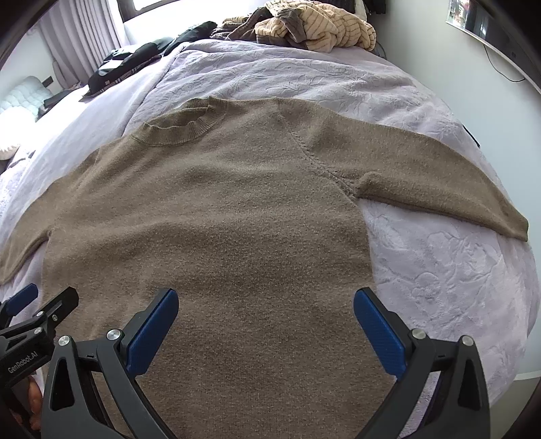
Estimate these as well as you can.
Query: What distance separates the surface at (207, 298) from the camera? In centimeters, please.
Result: 15.5 cm or so.
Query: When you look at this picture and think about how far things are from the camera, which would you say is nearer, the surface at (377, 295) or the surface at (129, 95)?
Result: The surface at (377, 295) is the nearer one.
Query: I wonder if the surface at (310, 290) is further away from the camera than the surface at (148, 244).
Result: no
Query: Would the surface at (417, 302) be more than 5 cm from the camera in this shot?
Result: yes
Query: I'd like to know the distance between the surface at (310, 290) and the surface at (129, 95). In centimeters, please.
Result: I'd say 59.7 cm.
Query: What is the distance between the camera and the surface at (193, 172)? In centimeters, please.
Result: The surface at (193, 172) sits about 21.7 cm away.
